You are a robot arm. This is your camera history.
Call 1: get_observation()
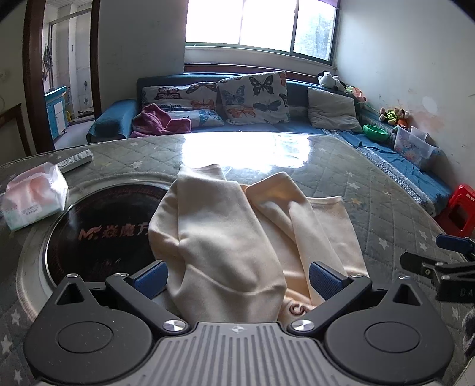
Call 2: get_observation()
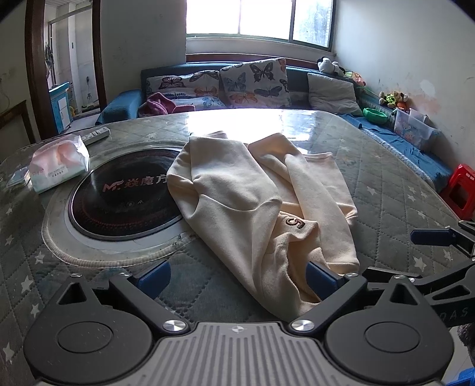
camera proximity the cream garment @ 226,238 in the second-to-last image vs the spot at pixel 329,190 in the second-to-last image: cream garment @ 226,238 in the second-to-last image
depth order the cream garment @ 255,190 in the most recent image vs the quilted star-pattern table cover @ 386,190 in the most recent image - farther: quilted star-pattern table cover
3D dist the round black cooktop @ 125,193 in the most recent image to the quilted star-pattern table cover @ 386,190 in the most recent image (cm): 45
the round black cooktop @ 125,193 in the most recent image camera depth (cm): 31
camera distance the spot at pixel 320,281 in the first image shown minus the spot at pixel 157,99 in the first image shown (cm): -136
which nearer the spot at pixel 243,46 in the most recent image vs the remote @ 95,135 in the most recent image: remote @ 95,135 in the most recent image
